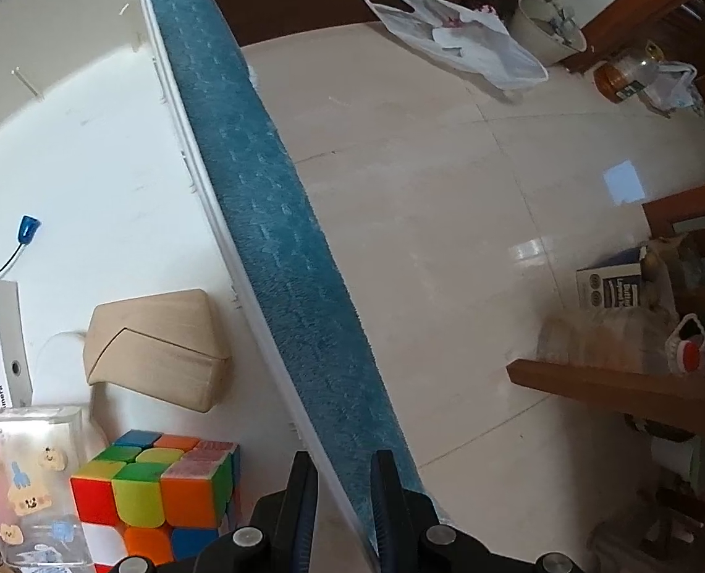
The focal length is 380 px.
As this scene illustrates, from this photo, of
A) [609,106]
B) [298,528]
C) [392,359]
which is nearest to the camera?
[298,528]

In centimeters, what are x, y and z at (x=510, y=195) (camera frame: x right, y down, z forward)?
(43.6, -27.1, 98.7)

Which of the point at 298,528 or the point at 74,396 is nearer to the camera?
the point at 298,528

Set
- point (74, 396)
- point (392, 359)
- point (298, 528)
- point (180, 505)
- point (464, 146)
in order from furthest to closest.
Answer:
point (464, 146) > point (392, 359) > point (74, 396) > point (180, 505) > point (298, 528)

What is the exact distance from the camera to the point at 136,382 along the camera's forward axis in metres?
0.13

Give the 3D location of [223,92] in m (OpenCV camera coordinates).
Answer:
(-0.065, -0.105, 0.174)

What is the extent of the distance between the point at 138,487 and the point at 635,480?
1552mm

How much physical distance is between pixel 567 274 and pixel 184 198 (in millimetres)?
1090

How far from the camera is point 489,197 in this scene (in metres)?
0.97

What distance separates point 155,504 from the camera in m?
0.10

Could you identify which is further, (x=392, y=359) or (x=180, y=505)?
(x=392, y=359)

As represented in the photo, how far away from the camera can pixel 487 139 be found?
3.267 feet

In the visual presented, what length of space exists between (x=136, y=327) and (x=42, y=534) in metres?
0.09

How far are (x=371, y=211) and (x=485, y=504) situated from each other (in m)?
0.82

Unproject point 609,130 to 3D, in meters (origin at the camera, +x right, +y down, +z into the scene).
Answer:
(0.959, -0.652, 1.130)

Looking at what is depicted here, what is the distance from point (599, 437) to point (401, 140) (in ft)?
3.48

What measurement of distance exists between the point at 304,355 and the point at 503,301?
34.55 inches

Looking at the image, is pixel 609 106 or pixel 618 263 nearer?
pixel 618 263

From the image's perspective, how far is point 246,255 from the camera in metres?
0.16

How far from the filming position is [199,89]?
6.74 inches

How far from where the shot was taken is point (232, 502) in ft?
0.41

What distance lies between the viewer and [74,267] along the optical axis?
0.15 metres

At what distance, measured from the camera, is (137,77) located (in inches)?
6.42
